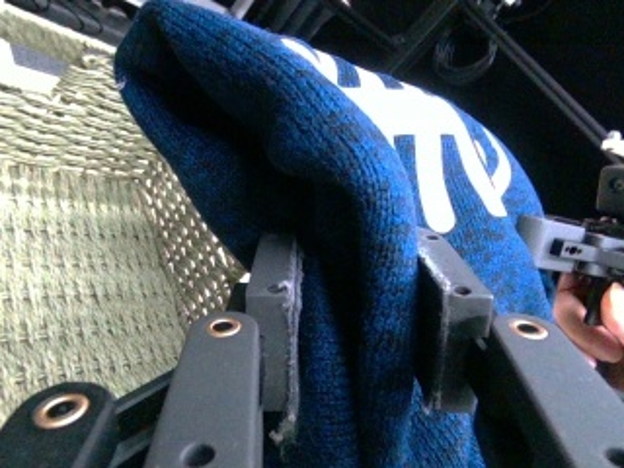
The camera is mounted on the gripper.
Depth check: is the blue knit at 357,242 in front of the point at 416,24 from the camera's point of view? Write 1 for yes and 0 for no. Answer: 1
